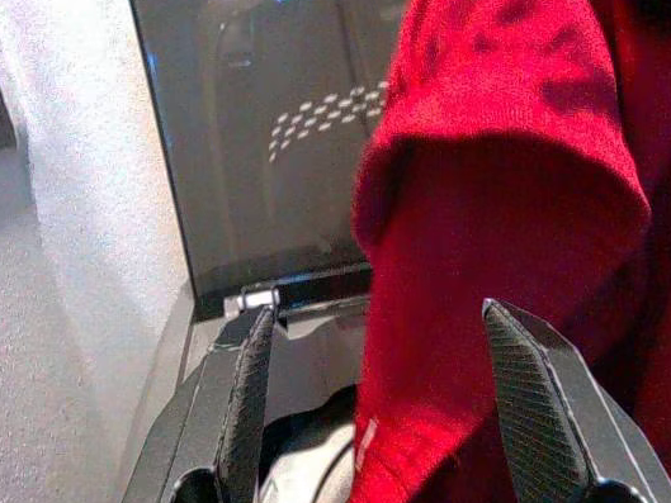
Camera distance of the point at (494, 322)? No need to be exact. About 4 inches.
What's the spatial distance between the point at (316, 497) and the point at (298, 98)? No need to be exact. Estimated: 13 inches.
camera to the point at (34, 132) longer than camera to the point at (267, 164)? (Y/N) Y.
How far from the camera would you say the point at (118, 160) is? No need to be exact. It's 23 inches away.
